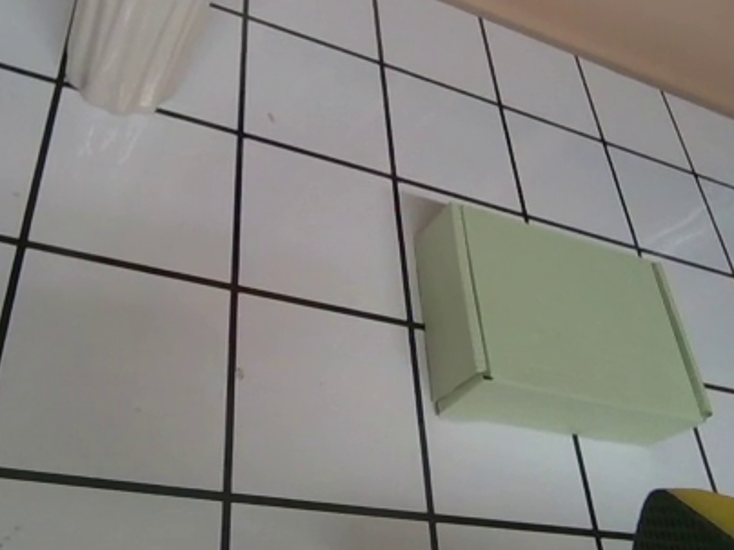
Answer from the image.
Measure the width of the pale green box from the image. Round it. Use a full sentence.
Edge to edge, the pale green box spans 11 centimeters.
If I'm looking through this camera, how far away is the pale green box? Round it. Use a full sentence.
In camera coordinates, the pale green box has a depth of 37 centimeters.
